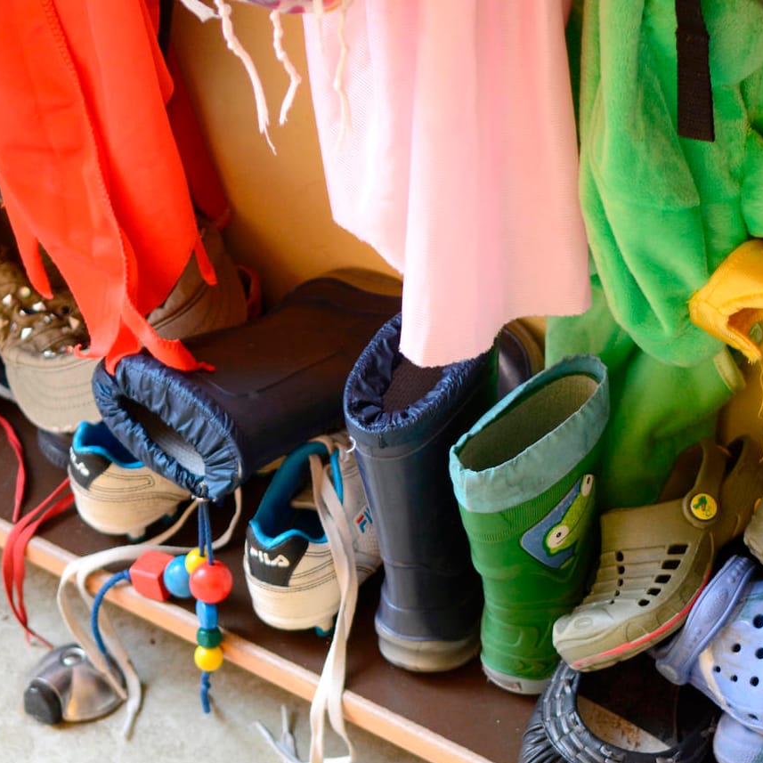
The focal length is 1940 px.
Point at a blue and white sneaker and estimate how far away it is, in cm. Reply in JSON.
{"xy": [305, 539], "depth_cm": 111.9}
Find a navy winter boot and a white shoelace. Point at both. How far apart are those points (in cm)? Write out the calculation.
Navy winter boot: at (418, 496), depth: about 104.0 cm
White shoelace: at (338, 643), depth: about 112.0 cm
Gap in the image plane: about 9.7 cm
Depth gap = 112.0 - 104.0 = 8.0 cm
Distance = sqrt(gap in the image plane^2 + depth gap^2) = sqrt(9.7^2 + 8.0^2) = 12.6 cm
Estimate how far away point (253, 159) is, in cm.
121.7
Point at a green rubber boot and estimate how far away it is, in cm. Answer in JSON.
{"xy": [531, 512], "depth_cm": 100.5}
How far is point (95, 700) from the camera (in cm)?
121.2
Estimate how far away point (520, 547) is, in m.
1.018
